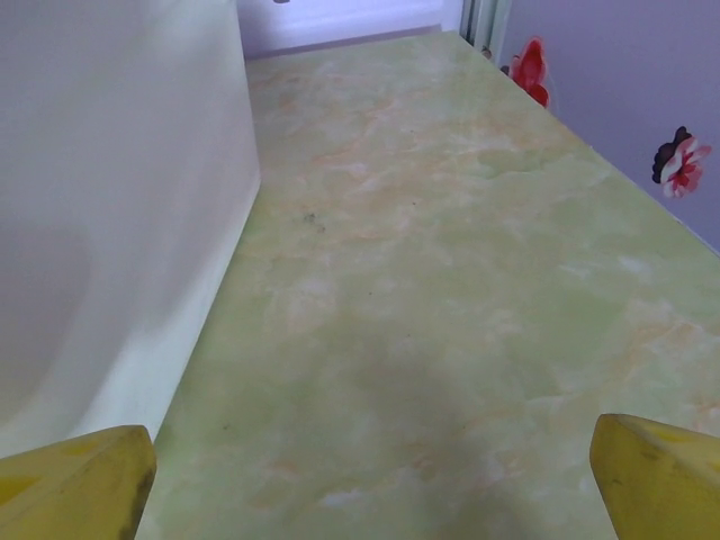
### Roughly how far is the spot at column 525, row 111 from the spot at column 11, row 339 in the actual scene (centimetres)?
32.4 cm.

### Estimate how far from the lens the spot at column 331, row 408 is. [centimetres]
17.0 cm.

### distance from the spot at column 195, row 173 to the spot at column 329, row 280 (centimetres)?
7.9 cm.

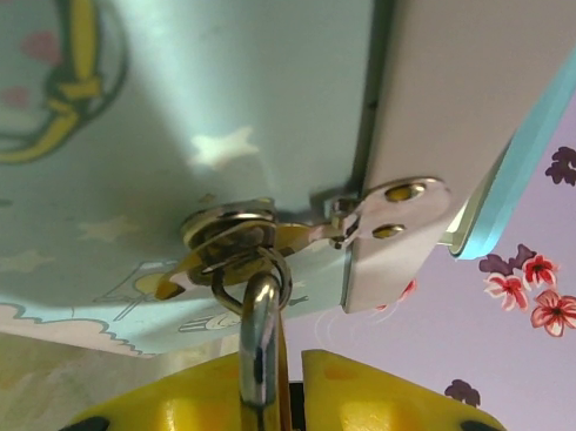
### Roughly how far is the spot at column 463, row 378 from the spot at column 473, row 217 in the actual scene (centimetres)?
41.8 cm.

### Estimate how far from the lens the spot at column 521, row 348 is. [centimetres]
59.1 cm.

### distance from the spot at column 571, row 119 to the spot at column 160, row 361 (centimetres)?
64.5 cm.

